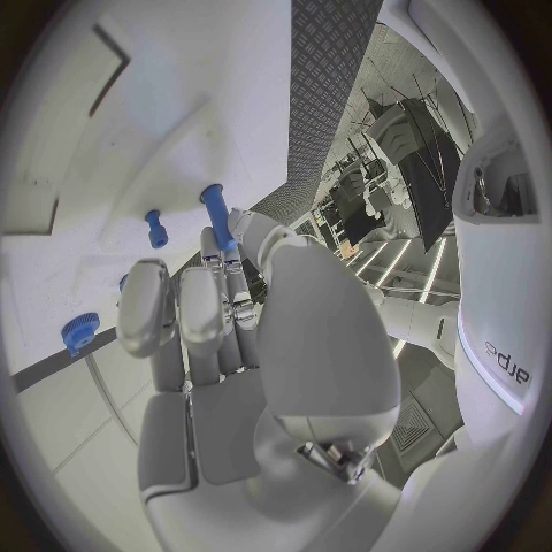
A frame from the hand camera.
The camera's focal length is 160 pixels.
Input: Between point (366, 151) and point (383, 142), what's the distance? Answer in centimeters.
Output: 133 centimeters
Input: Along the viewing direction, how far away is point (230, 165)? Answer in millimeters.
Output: 109 millimeters
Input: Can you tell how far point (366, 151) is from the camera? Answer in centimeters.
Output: 212 centimeters
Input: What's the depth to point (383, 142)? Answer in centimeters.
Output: 112 centimeters
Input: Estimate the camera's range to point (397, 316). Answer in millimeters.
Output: 336 millimeters
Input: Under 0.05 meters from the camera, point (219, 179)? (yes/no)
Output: No
